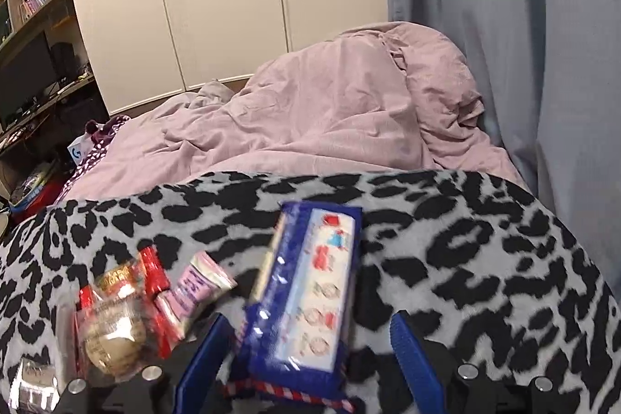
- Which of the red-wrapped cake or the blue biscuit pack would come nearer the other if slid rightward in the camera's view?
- The red-wrapped cake.
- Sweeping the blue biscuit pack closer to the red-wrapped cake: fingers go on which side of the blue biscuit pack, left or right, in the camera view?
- Right.
